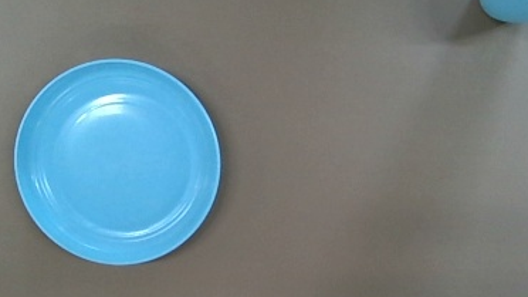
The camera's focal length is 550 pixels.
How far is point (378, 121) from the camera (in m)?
0.543
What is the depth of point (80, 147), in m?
0.546
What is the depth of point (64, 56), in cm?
54.0
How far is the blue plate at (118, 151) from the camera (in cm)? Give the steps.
Real size ≈ 20.0 cm
Opposite edges: (14, 162), (219, 162)
Size in the image = 219 − 14 = 205 px
Depth = focal length × real size ÷ size in the image = 550 × 20.0 ÷ 205 = 53.7 cm
